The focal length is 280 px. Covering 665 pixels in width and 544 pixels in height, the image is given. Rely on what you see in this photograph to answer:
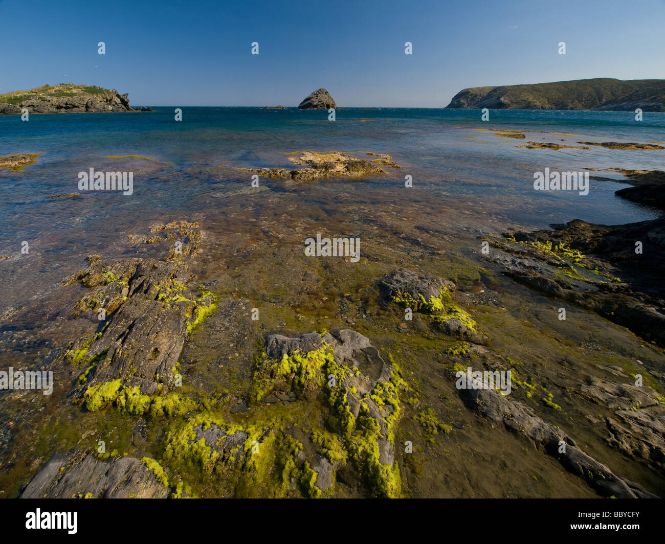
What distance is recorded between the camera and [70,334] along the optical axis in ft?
27.7

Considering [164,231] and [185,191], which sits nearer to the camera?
[164,231]

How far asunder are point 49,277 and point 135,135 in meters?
63.8

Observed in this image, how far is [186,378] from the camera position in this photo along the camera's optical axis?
7152 millimetres

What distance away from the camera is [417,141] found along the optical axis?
5559 cm

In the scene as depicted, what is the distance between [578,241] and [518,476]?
1421 centimetres

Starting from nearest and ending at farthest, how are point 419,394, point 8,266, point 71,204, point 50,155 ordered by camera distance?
point 419,394
point 8,266
point 71,204
point 50,155

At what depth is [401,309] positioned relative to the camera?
32.2 ft

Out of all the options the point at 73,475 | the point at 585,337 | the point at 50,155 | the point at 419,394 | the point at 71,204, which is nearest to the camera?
the point at 73,475

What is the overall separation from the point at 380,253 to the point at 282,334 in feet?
23.2

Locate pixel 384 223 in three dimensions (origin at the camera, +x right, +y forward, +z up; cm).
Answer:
(323, 1739, 300)

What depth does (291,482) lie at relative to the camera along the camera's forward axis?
199 inches

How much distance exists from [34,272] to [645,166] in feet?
181

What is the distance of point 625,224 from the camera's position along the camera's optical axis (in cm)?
1694

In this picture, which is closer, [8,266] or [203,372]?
[203,372]

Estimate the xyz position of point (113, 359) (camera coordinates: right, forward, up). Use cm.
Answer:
(-554, 716, -222)

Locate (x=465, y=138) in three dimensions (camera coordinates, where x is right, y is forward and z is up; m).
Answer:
(27.98, 59.59, 28.19)

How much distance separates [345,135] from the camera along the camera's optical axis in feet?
207

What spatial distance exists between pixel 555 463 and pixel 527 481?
78 centimetres

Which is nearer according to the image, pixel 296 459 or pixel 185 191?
pixel 296 459

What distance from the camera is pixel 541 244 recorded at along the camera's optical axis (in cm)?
1462

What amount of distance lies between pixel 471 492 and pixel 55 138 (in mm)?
76780

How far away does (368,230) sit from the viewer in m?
16.3
